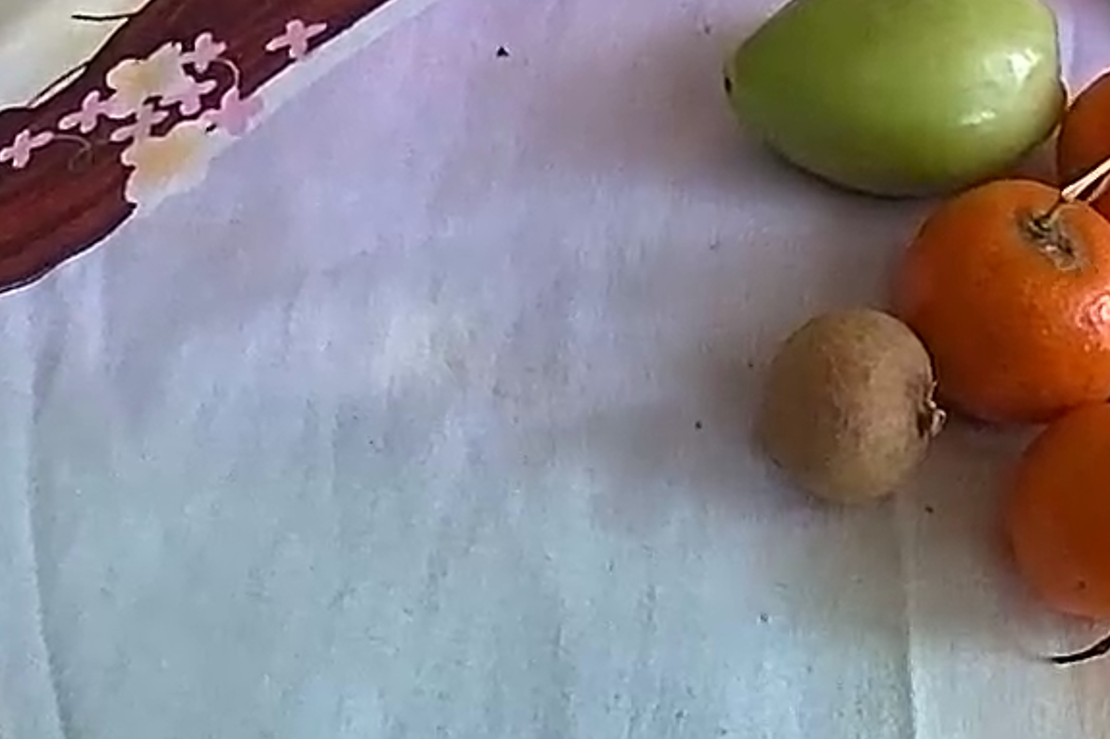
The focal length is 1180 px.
I'm trying to figure out which is smaller in real life, the green fruit at 915,76 or the small brown round fruit at 850,415. Which is it? Answer in JSON.
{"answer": "small brown round fruit"}
Please state how far the small brown round fruit at 850,415 has to travel left/right, up/down and forward/back, in directions relative to the camera, to get to the green fruit at 915,76. Answer in m. Use signs: + is right and up and forward. Answer in JSON.
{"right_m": 0.012, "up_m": 0.054, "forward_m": 0.011}
